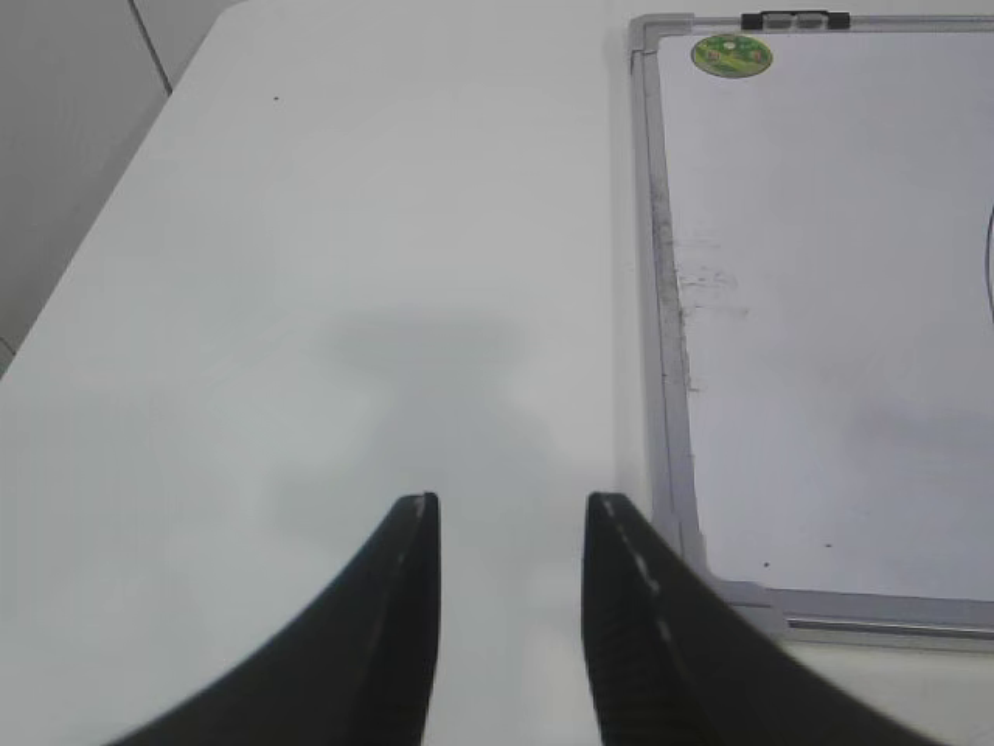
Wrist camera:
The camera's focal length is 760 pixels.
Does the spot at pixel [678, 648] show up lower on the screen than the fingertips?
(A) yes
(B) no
(A)
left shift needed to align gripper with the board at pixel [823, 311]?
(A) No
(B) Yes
(A)
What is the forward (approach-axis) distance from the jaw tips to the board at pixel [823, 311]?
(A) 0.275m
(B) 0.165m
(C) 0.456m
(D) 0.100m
(A)
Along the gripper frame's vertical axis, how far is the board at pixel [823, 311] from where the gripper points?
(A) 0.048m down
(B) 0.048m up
(A)
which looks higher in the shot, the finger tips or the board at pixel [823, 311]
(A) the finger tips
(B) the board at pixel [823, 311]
(B)
